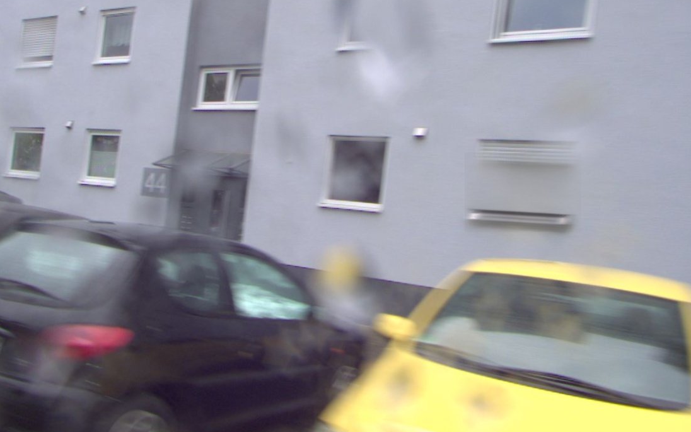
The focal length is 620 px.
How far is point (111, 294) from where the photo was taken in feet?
10.3

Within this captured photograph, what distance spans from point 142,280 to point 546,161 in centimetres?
769

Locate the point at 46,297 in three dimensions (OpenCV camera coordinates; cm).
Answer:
(-151, 40, 302)

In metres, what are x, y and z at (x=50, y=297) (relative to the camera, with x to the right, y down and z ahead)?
(-1.49, 0.40, 3.03)

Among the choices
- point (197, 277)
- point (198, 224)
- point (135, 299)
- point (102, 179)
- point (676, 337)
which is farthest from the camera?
point (102, 179)

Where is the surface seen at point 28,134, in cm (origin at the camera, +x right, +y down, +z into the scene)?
(-823, -203, 1560)

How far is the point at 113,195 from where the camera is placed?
13.8 metres

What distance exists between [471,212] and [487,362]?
6336 mm

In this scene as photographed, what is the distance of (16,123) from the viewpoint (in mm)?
15680

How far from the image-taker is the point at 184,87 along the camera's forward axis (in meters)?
13.2

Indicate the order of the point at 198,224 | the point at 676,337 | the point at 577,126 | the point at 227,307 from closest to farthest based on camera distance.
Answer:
the point at 227,307, the point at 676,337, the point at 577,126, the point at 198,224

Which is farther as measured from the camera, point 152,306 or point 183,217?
point 183,217

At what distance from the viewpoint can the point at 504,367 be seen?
160 inches

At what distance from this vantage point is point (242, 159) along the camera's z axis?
1250 cm

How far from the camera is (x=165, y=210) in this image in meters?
13.1

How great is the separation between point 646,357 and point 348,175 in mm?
11224

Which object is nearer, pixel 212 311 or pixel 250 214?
pixel 212 311

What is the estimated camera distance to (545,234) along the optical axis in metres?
9.58

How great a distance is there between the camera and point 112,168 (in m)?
14.2

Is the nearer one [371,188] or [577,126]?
[577,126]

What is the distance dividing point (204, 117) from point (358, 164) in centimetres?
369

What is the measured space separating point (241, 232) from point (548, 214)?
5.89 meters

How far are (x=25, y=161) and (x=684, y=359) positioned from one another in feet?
51.9
